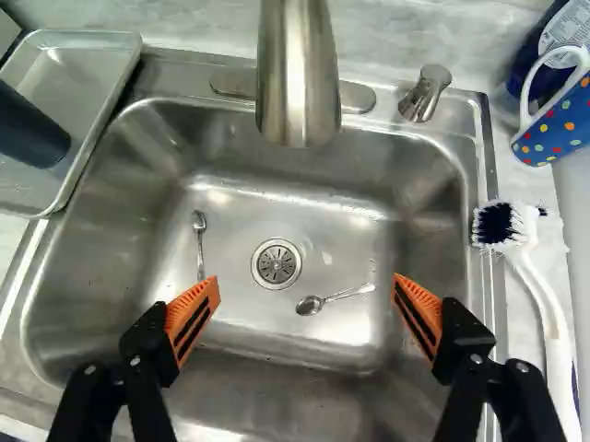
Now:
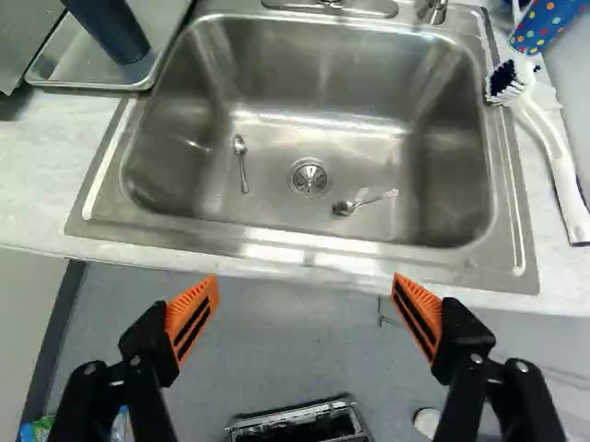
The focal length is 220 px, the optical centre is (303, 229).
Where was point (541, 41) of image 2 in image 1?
[552, 157]
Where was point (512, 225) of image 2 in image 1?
hidden
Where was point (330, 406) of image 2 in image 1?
out of view
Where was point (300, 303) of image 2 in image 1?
hidden
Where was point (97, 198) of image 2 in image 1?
out of view
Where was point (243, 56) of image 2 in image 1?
[197, 135]
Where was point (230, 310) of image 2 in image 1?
hidden
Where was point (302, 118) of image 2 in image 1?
[272, 192]
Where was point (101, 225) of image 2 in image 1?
[5, 390]
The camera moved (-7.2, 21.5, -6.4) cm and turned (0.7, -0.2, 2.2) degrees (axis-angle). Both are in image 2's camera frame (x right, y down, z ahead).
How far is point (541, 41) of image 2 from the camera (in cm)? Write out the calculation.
Same point in image 1: (552, 157)
Lens distortion: too large to triangulate
Depth by eye ≈ 35.4 cm
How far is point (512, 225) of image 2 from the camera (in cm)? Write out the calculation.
Same point in image 1: hidden, so can't triangulate
Depth by eye ≈ 29.2 cm
